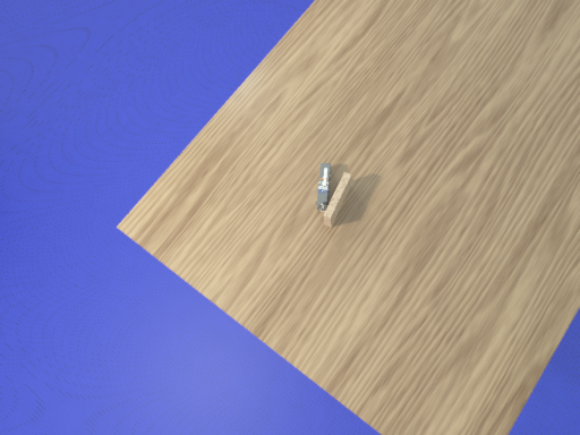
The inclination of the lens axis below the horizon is 69 degrees.
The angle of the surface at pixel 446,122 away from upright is 90 degrees.
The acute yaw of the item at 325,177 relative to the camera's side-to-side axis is 84 degrees.
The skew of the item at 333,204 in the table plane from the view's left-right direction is 64 degrees.
